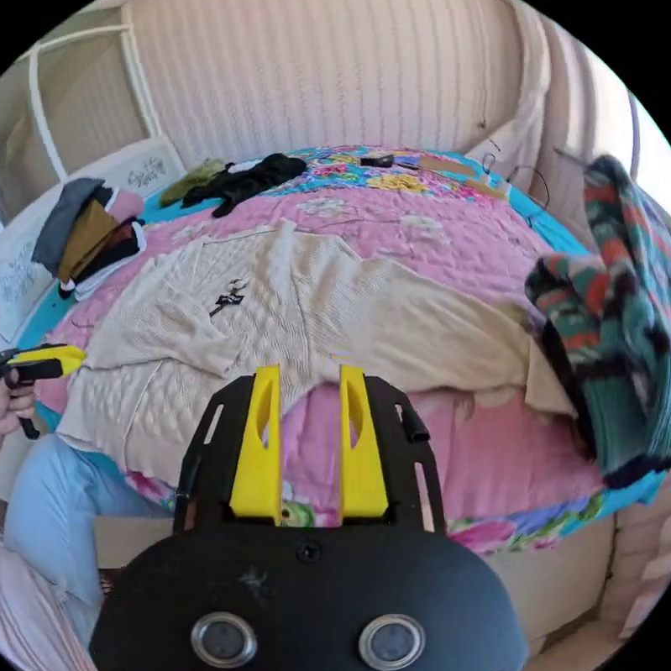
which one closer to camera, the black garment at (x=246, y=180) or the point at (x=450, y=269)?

point at (x=450, y=269)

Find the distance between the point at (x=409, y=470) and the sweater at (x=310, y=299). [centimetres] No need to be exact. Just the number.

29

